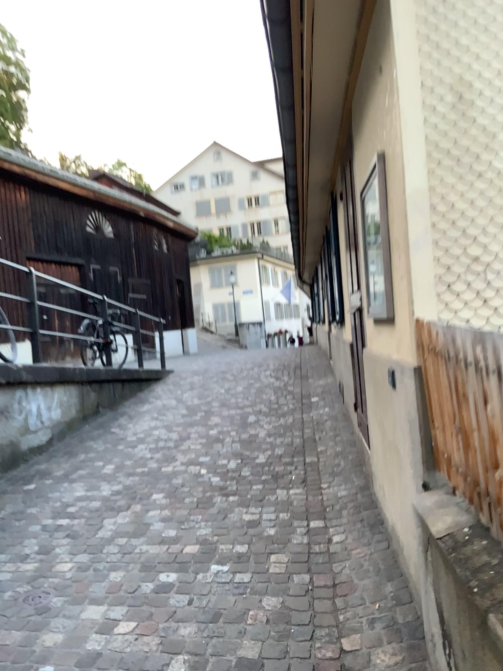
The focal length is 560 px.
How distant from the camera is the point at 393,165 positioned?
2.24 meters

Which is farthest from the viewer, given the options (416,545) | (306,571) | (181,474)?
(181,474)

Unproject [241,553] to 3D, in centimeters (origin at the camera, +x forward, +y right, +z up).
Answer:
(295, -5, -118)

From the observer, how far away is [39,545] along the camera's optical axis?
10.6ft

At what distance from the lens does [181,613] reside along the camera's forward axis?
246cm

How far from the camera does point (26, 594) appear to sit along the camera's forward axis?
2705 mm

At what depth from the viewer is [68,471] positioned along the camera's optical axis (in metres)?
4.62

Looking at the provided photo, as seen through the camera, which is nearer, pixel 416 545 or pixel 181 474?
pixel 416 545

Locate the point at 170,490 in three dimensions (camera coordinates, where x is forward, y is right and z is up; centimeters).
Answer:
(399, -57, -115)

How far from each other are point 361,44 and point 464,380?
6.60ft

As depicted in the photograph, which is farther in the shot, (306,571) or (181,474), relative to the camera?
(181,474)

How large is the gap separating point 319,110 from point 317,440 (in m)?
2.73

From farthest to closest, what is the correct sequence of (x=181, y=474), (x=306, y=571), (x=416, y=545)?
(x=181, y=474)
(x=306, y=571)
(x=416, y=545)

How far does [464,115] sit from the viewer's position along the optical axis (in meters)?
1.97

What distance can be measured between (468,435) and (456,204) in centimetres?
85

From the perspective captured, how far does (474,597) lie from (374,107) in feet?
6.66

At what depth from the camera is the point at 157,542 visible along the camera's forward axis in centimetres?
316

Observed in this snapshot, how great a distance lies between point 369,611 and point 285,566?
547 mm

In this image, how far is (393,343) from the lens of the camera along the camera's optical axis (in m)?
2.62

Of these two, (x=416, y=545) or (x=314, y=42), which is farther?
(x=314, y=42)

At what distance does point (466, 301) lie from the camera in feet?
6.52

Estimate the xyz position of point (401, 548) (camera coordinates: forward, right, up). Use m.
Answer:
(2.38, 0.64, -0.93)

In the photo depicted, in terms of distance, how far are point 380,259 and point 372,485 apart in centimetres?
156
